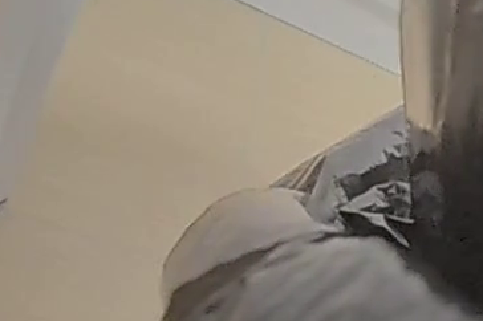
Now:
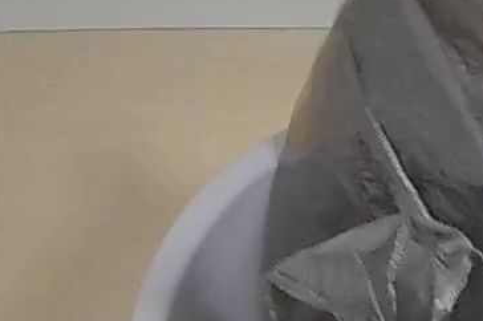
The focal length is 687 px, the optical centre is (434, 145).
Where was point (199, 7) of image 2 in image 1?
[294, 5]
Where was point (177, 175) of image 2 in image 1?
[226, 141]
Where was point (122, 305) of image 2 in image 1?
[145, 235]
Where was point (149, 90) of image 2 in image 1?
[223, 56]
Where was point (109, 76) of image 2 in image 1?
[193, 27]
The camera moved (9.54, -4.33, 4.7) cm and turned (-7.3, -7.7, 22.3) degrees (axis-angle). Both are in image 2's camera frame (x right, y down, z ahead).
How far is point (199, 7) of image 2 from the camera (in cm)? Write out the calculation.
Same point in image 1: (294, 5)
Lens distortion: too large to triangulate
Depth ~ 54.4 cm
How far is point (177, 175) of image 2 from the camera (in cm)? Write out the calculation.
Same point in image 1: (226, 141)
Lens distortion: too large to triangulate
Depth ~ 48.7 cm
